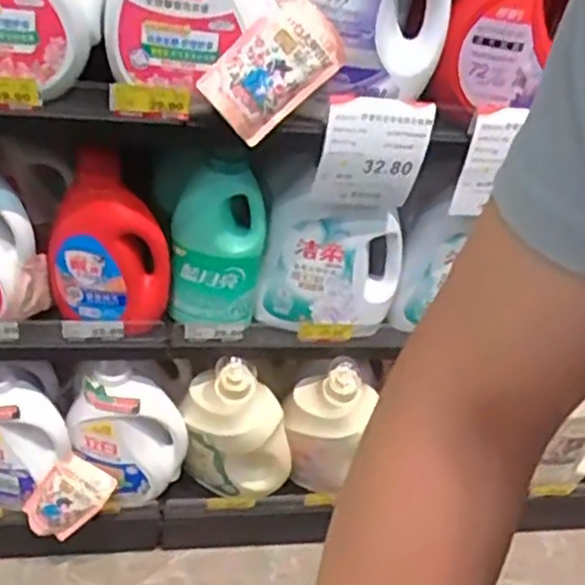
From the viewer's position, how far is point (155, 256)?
113.7 centimetres

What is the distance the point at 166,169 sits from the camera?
109.6 centimetres

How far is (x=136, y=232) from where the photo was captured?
108.7 cm

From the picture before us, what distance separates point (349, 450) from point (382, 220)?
1.506 ft

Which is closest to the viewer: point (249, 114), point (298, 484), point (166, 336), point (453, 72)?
point (249, 114)

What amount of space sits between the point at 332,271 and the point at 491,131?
307 mm

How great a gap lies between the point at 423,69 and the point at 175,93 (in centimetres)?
33.2

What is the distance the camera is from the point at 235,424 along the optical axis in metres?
1.23

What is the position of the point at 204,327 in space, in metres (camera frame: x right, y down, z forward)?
(-0.140, 0.055, 1.180)

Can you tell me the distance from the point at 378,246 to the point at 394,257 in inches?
1.64

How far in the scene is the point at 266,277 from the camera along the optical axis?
3.915 ft

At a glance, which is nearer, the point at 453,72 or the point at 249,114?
the point at 249,114

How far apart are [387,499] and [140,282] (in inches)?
33.57

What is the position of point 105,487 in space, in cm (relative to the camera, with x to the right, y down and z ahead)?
(-33.3, 34.9, 130.0)

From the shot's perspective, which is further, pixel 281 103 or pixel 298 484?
pixel 298 484

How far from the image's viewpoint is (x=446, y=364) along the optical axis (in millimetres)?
352

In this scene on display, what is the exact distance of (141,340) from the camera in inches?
46.04

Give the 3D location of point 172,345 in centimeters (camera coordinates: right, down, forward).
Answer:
(-19.4, 8.6, 119.4)

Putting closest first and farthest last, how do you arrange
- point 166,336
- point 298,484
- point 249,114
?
1. point 249,114
2. point 166,336
3. point 298,484

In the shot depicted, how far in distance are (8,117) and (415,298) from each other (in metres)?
0.69

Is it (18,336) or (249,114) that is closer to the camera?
(249,114)

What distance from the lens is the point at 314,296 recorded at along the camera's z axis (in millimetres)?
1204

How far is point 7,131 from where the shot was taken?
3.204 feet
